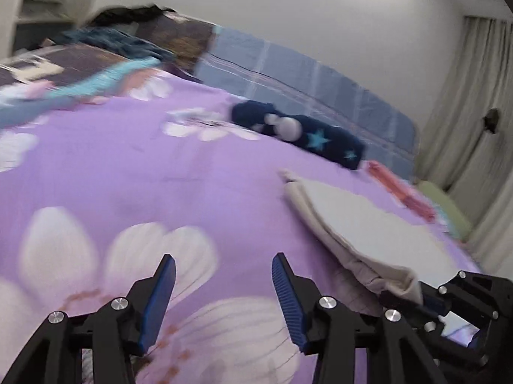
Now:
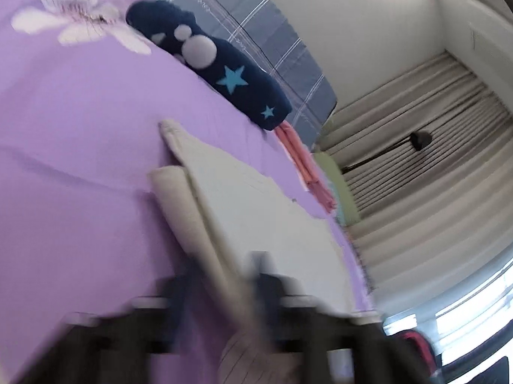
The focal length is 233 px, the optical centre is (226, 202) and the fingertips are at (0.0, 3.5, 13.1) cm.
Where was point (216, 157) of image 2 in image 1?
[317, 184]
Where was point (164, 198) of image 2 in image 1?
[292, 199]
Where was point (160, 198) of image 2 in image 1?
[291, 201]
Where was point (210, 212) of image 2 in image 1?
[318, 212]
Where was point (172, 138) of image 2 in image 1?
[290, 178]
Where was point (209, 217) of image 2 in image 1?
[318, 215]
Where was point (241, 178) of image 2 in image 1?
[337, 194]
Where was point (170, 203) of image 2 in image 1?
[297, 204]
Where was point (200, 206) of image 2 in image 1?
[312, 209]
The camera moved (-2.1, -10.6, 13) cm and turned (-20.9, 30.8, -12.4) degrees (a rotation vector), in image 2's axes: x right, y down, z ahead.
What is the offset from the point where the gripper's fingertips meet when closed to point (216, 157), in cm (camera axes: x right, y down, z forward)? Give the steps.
In image 1: (317, 184)
Lens distortion: small
With the camera's turn undone = (317, 184) rotated by (20.9, -30.8, 12.4) degrees = (200, 102)
Shift in y = 102 - 157 = -55 px
Pixels from centre = 102 - 202 = -100 px
Depth = (focal length × move down - pixels from centre × move ahead) / shift = (233 × (-10.6) - (-100) × 13) / (-55) = (-2469.8 - (-1300)) / (-55) = -1169.8 / (-55) = 21.3 cm
Right of the camera = (x - centre x) × depth / focal length = (216 - 226) × 21.3 / 233 = -0.9 cm
Down from the camera = (y - centre y) × depth / focal length = (157 - 202) × 21.3 / 233 = -4.1 cm
Offset = (right, down, depth) - fingertips = (-0.9, -4.1, 21.3) - (0.0, 3.5, 13.1) = (-0.9, -7.6, 8.2) cm
Between the fingers? no
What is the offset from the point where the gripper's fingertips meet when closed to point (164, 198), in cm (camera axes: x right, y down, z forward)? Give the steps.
In image 1: (292, 199)
Lens distortion: small
With the camera's turn undone = (292, 199) rotated by (20.9, -30.8, 12.4) degrees = (172, 110)
Shift in y = 110 - 198 = -88 px
Pixels from centre = 110 - 202 = -92 px
Depth = (focal length × move down - pixels from centre × move ahead) / shift = (233 × (-10.6) - (-92) × 13) / (-88) = (-2469.8 - (-1196)) / (-88) = -1273.8 / (-88) = 14.5 cm
Right of the camera = (x - centre x) × depth / focal length = (164 - 226) × 14.5 / 233 = -3.9 cm
Down from the camera = (y - centre y) × depth / focal length = (198 - 202) × 14.5 / 233 = -0.2 cm
Offset = (right, down, depth) - fingertips = (-3.9, -0.2, 14.5) - (0.0, 3.5, 13.1) = (-3.9, -3.7, 1.4) cm
Between the fingers? no
